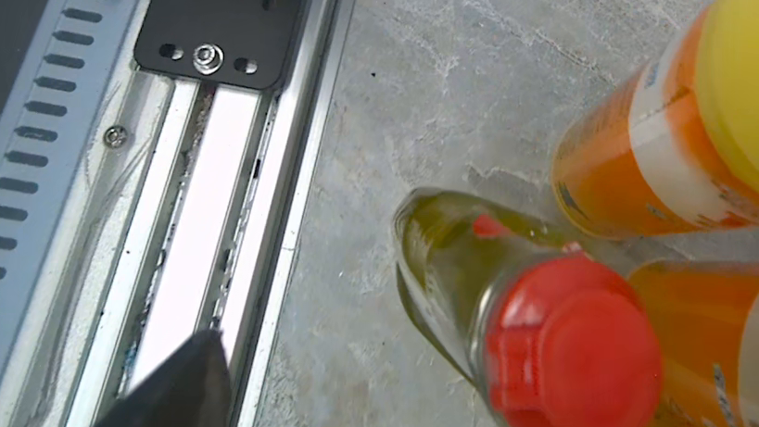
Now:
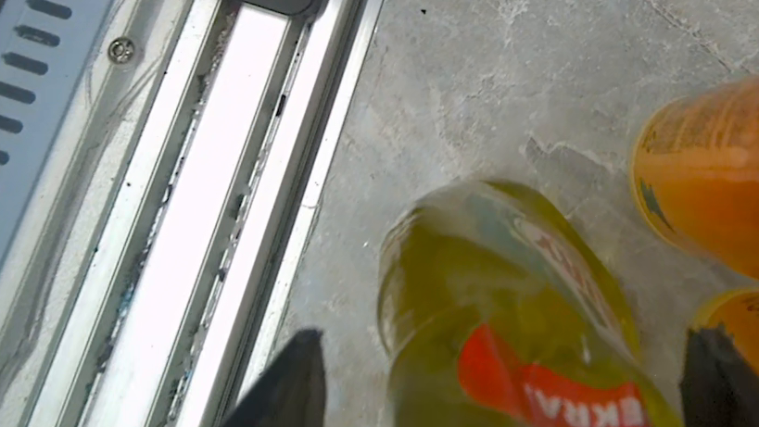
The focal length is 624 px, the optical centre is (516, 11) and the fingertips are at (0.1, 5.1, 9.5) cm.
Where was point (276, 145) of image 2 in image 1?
[256, 203]
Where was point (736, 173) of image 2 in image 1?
[615, 154]
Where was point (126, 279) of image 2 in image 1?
[129, 337]
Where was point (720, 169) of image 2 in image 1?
[607, 156]
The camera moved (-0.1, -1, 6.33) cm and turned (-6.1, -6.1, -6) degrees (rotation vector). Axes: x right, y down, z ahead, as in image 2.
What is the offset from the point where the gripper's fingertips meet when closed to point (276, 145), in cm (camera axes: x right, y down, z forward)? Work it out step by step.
In image 1: (256, 203)
Lens distortion: small
Corrected for the turn = (256, 203) rotated by (6.1, 6.1, 6) degrees = (322, 104)
Parallax in x = 322 - 276 = 46 px
Pixels from centre = 322 - 516 = -194 px
Depth = (focal length × move right - pixels from centre × move ahead) / parallax = (624 × (-0.1) - (-194) × 6.33) / 46 = (-62.4 - (-1228.02)) / 46 = 1165.62 / 46 = 25.3 cm
Right of the camera ≈ -9.8 cm
Down from the camera ≈ 5.1 cm
Offset = (right, down, depth) - fingertips = (-9.8, 5.1, 25.3) - (0.1, 5.1, 9.5) = (-9.9, 0.0, 15.8) cm
If I closed now, would that point be between the fingertips? no
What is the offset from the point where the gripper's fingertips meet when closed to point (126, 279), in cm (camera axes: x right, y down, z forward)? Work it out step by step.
In image 1: (129, 337)
Lens distortion: small
Corrected for the turn = (129, 337) rotated by (6.1, 6.1, 6) degrees = (205, 207)
Parallax in x = 205 - 126 = 79 px
Pixels from centre = 205 - 516 = -311 px
Depth = (focal length × move right - pixels from centre × move ahead) / parallax = (624 × (-0.1) - (-311) × 6.33) / 79 = (-62.4 - (-1968.63)) / 79 = 1906.23 / 79 = 24.1 cm
Right of the camera ≈ -15.0 cm
Down from the camera ≈ 9.7 cm
Offset = (right, down, depth) - fingertips = (-15.0, 9.7, 24.1) - (0.1, 5.1, 9.5) = (-15.1, 4.6, 14.6) cm
If I closed now, would that point be between the fingertips? no
